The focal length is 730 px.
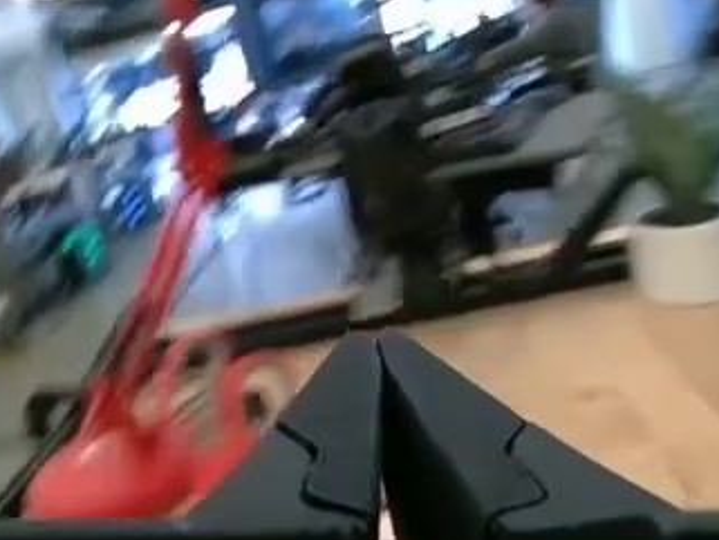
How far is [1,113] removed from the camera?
13.508ft

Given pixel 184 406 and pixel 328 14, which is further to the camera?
pixel 328 14

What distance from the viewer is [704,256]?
2.130ft

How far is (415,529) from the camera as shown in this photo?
0.280 ft

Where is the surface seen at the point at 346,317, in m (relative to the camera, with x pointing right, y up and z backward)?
(-0.016, -0.050, -0.787)

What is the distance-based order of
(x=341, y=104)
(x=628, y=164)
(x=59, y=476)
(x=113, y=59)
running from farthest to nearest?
(x=113, y=59), (x=628, y=164), (x=341, y=104), (x=59, y=476)

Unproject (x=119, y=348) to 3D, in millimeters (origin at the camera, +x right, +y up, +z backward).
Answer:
(-190, -62, -563)

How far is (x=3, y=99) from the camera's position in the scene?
13.481 feet

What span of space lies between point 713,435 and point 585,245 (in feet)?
1.013

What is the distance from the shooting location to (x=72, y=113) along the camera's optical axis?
4.225 meters

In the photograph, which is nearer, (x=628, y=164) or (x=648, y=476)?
(x=648, y=476)

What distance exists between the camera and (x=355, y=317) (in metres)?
0.780

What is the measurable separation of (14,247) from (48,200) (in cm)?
33.8

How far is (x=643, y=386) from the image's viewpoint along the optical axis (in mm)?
556

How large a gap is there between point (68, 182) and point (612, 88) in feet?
13.631

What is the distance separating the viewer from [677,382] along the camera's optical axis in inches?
21.61

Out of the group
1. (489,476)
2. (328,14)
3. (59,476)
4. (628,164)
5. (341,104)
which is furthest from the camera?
(328,14)

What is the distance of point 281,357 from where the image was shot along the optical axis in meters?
0.762

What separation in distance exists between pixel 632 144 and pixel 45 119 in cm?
421.7

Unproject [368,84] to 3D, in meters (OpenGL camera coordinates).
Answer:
(0.006, 0.156, -0.603)

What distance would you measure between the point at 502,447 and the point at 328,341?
70.9 cm

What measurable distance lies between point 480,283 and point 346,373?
0.711 metres
